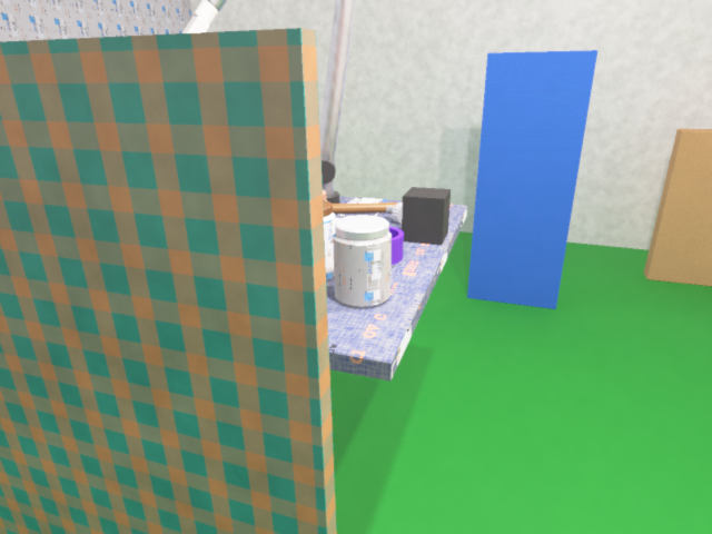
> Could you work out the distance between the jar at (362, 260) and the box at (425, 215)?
~12.5 inches
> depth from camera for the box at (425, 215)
Maybe 37.9 inches.
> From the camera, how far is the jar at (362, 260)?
That's 27.1 inches.
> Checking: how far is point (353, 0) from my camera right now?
The camera is 42.5 inches from point (353, 0).
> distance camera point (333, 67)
44.3 inches or so.
